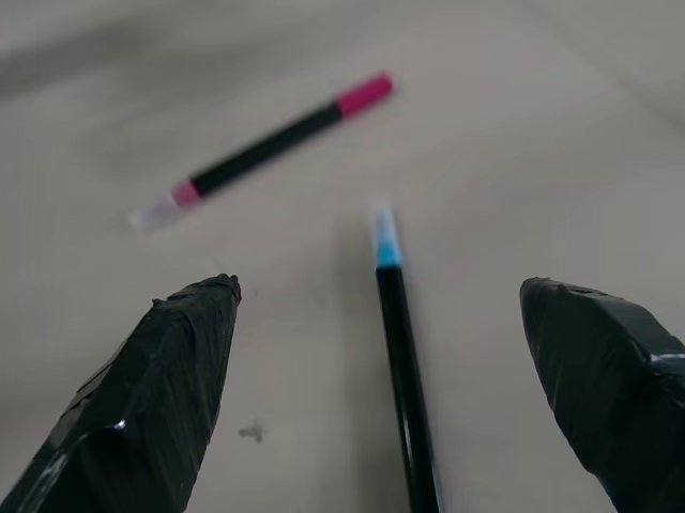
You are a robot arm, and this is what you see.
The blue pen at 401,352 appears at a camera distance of 141 mm.
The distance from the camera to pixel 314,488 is 124 mm.
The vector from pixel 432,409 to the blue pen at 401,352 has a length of 21 mm.
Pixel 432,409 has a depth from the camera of 130 mm.
